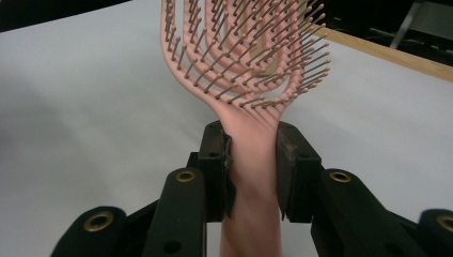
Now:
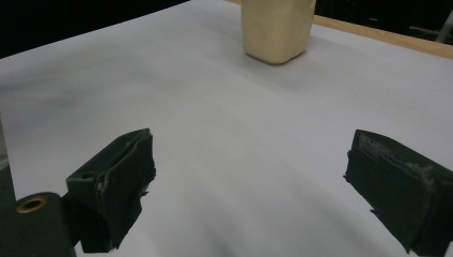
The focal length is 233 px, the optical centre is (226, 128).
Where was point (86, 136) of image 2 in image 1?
[34, 174]
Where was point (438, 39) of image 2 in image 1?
[394, 41]
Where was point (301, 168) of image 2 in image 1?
hidden
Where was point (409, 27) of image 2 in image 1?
[370, 28]
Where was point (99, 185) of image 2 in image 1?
on the gripper
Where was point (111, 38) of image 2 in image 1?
[66, 36]
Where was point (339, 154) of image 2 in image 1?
hidden
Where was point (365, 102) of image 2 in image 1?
[360, 124]
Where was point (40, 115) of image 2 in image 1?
out of view
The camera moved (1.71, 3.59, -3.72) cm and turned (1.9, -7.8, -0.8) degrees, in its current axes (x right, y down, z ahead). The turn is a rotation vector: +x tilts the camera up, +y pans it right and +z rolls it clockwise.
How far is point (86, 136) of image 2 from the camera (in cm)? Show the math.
In image 1: (34, 174)
Lens distortion: small
With the camera's turn undone = (34, 174) rotated by (-1.9, 7.8, 0.8) degrees = (81, 175)
Shift in y = 175 - 136 = 39 px
Pixels from centre = 175 - 128 = 47 px
Depth = (focal length * move down - pixels from centre * move ahead) / shift = (233 * 3.59 - 47 * (-3.72)) / 39 = (836.47 - (-174.84)) / 39 = 1011.31 / 39 = 25.9 cm
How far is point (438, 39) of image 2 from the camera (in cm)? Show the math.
In image 1: (394, 41)
Lens distortion: small
With the camera's turn undone = (394, 41) rotated by (-1.9, 7.8, 0.8) degrees = (447, 43)
Shift in x = 447 - 438 = 9 px, too small to triangulate
Estimated depth ≈ 130.0 cm
